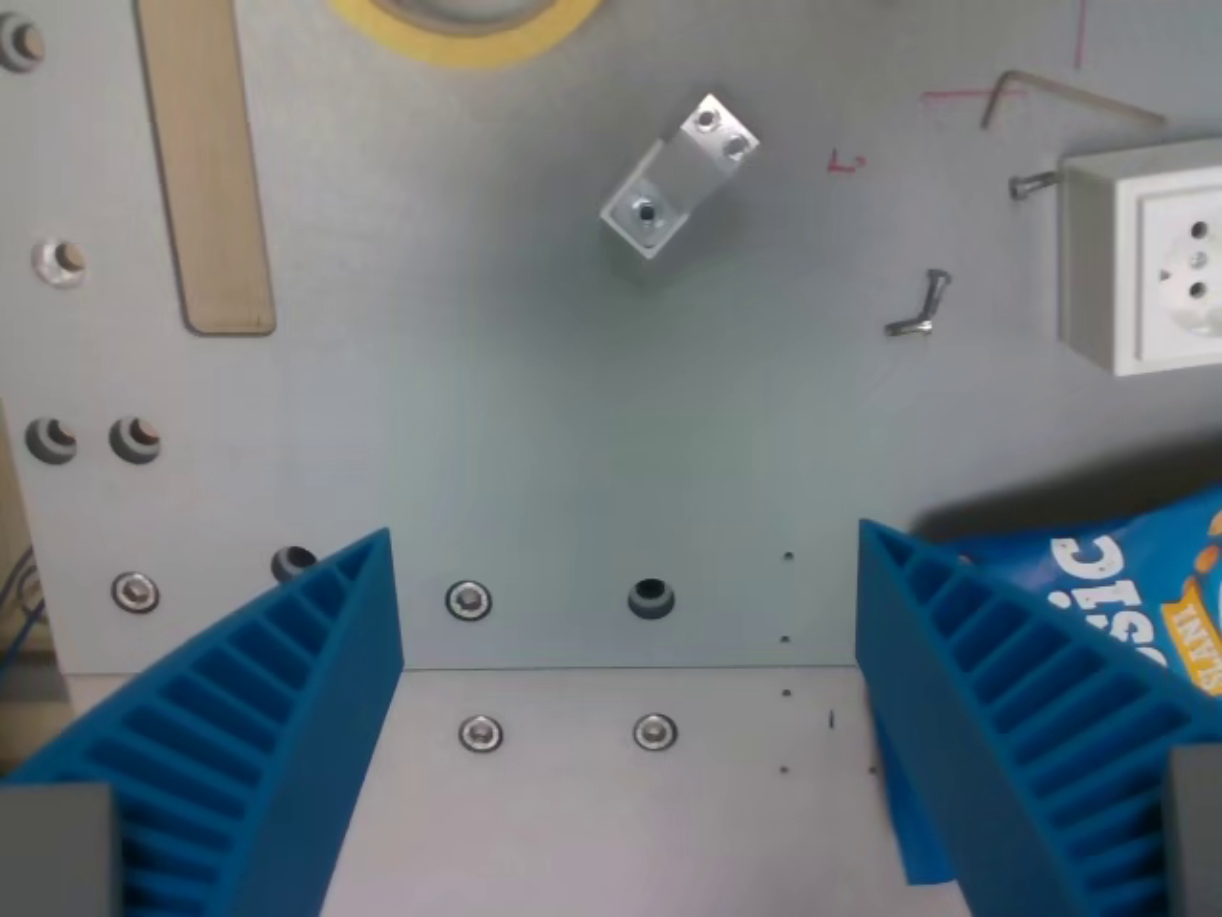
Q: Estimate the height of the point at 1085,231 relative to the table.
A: Relative to the table, the height of the point at 1085,231 is 0.020 m.
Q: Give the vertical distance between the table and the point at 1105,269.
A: The point at 1105,269 is 0.035 m above the table.
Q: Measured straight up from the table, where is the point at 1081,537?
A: Relative to the table, the height of the point at 1081,537 is 0.038 m.
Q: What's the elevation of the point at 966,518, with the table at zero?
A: Relative to the table, the height of the point at 966,518 is 0.000 m.
